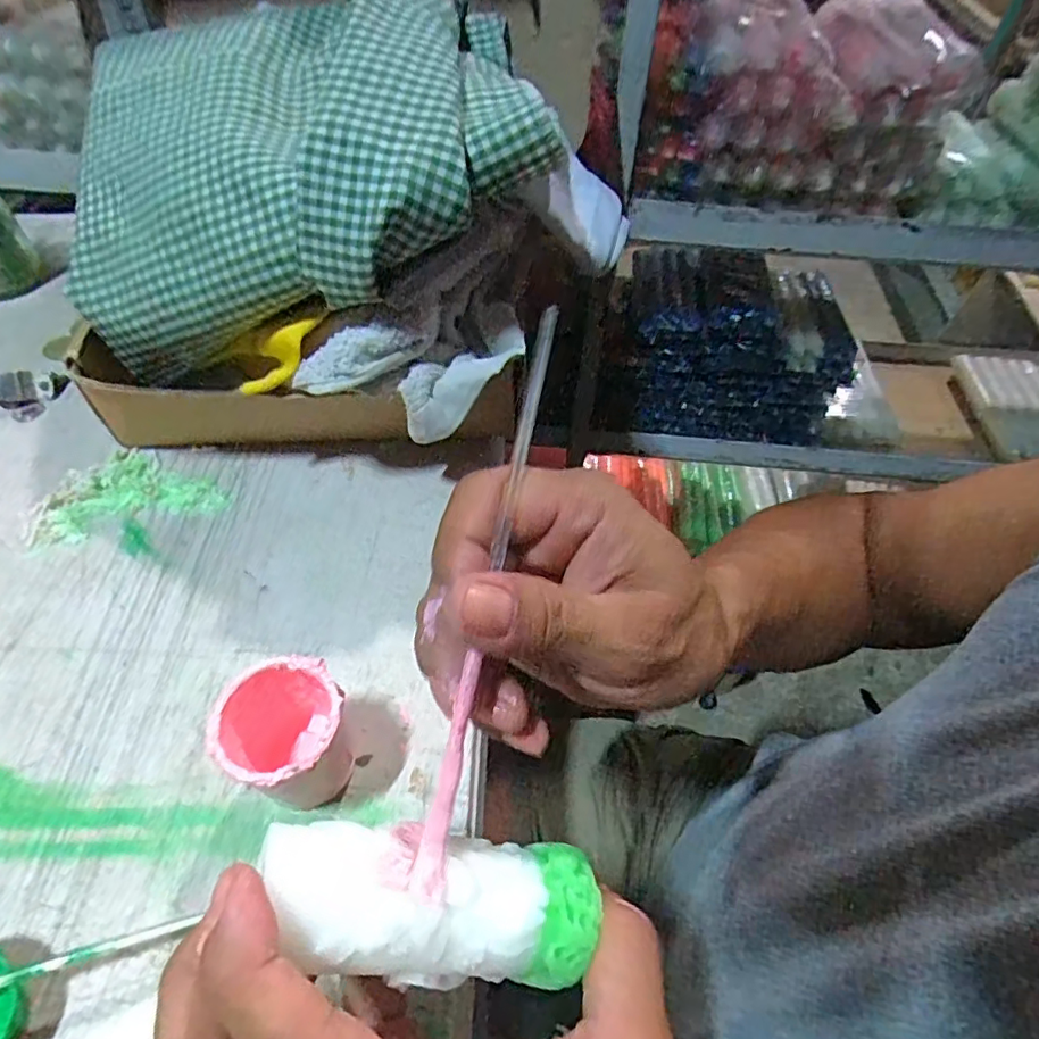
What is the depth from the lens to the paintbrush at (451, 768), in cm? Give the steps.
Edges: (544, 313), (424, 900)
Real size across the view: about 17.9 cm
Apparent size = sqrt((544 - 424)^2 + (900 - 313)^2) = 599 px
Focal length: about 630 px
Distance = focal length * real size / apparent size = 630 * 17.9 / 599 = 18.8 cm
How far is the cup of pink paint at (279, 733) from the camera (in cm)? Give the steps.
Edges: (299, 656), (299, 810)
Real size across the view: about 6.8 cm
Apparent size = 810 - 656 = 154 px
Distance = focal length * real size / apparent size = 630 * 6.8 / 154 = 27.8 cm
